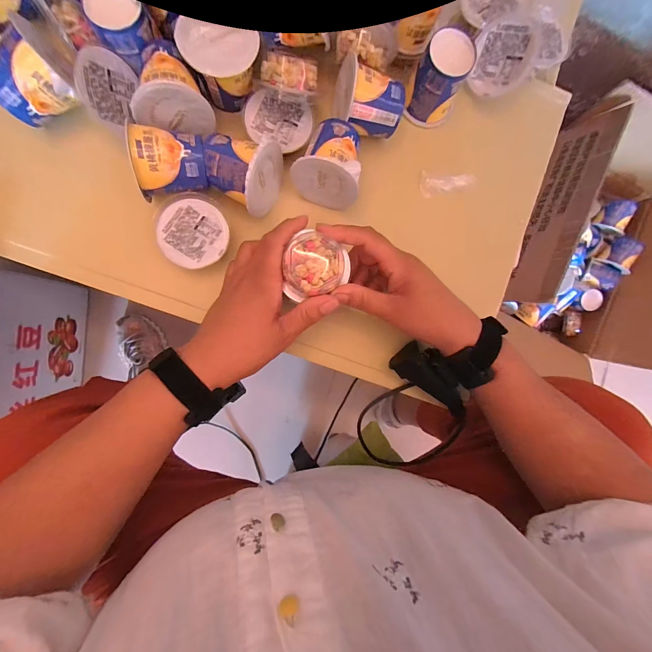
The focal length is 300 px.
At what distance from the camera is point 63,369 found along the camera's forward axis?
0.601 meters

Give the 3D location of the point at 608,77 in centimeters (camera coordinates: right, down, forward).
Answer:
(66.3, -58.4, 69.2)

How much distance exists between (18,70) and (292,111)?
22.9 cm

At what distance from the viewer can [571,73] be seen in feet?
2.438

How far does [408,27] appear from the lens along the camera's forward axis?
11.49 inches

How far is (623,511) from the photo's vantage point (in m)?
0.201

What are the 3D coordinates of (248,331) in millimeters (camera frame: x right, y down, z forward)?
(-65, 4, 247)

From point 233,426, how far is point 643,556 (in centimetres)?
66.6

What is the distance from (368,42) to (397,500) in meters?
0.414

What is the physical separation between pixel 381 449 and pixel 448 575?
1.006 ft

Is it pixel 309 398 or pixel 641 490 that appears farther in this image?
pixel 309 398

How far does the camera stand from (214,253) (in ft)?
0.968

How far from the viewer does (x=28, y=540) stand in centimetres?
18.1

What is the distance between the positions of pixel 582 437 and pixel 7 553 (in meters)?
0.408

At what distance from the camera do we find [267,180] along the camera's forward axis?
0.960 ft

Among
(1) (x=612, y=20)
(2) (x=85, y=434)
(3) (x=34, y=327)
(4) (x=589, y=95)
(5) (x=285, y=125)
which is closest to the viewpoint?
(2) (x=85, y=434)

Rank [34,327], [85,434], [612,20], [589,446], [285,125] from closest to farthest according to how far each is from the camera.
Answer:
[85,434]
[589,446]
[285,125]
[34,327]
[612,20]

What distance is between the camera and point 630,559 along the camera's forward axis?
178 millimetres

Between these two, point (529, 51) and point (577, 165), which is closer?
point (529, 51)

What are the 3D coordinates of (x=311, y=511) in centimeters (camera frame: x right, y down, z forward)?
(-1.1, 13.6, 21.8)

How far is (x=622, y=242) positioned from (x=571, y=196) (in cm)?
20.2

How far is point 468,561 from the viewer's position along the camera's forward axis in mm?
180
